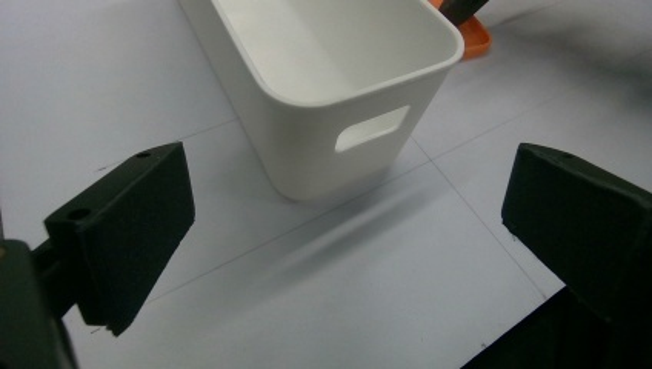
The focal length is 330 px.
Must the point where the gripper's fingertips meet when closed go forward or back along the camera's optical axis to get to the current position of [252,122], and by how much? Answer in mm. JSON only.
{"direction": "forward", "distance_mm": 72}

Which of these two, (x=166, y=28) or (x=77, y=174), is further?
(x=166, y=28)

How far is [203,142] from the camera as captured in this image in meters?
0.224

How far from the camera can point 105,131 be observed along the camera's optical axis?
0.724 ft

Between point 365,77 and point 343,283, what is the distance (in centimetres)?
14.3

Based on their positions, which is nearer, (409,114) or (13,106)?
(409,114)

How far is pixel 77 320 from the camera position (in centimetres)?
16.4

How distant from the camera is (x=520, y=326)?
0.600 ft

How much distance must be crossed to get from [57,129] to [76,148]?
2.2cm

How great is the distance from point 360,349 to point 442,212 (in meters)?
0.097

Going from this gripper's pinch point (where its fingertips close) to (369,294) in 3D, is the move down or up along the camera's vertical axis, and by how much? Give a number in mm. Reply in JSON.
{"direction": "down", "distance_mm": 65}

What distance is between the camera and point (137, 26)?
274 millimetres

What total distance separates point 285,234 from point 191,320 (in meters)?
0.066

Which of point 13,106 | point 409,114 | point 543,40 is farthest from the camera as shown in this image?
point 543,40

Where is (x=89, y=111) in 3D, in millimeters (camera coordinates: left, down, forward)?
(162, -51, 228)

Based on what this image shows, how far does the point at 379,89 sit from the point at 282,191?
9.2 cm

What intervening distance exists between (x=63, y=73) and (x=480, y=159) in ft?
1.014

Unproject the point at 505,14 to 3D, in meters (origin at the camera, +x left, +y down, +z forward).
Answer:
(-0.177, -0.168, 0.327)

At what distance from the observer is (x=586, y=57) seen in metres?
0.305

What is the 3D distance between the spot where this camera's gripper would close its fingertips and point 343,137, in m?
0.129

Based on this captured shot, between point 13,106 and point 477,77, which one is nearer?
point 13,106

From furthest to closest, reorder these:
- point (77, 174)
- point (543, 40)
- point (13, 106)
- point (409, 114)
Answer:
1. point (543, 40)
2. point (13, 106)
3. point (77, 174)
4. point (409, 114)

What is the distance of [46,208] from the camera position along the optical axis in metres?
0.191

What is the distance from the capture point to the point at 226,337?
0.545 ft

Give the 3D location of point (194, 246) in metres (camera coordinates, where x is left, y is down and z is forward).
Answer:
(0.074, 0.035, 0.188)

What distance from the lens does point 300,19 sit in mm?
291

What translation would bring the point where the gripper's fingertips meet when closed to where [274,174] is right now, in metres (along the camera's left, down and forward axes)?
(0.034, -0.001, 0.082)
